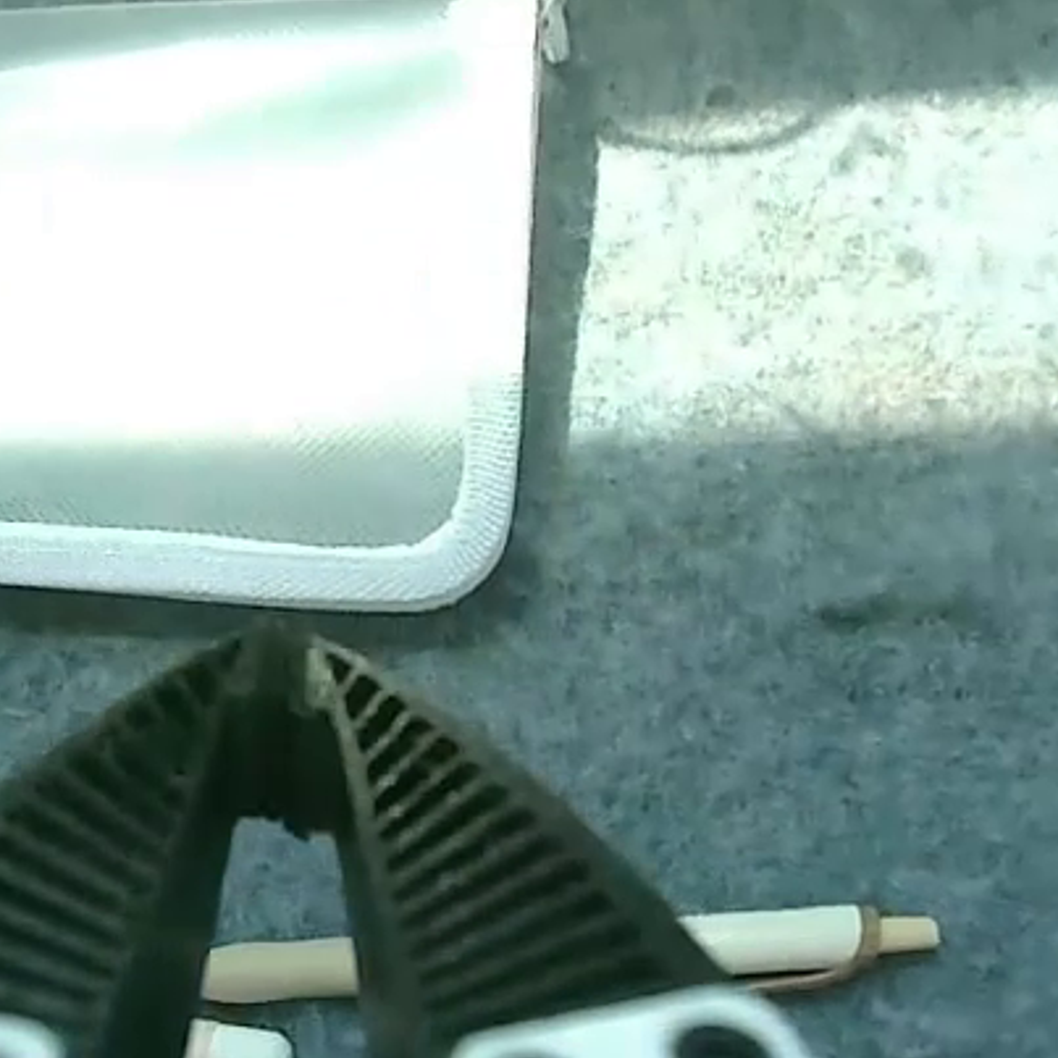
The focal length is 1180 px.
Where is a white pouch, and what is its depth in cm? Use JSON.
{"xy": [51, 255], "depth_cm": 27.4}
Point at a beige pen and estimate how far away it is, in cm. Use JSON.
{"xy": [757, 946], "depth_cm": 21.5}
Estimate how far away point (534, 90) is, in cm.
26.0
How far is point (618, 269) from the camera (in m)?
0.253
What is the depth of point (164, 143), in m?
0.276
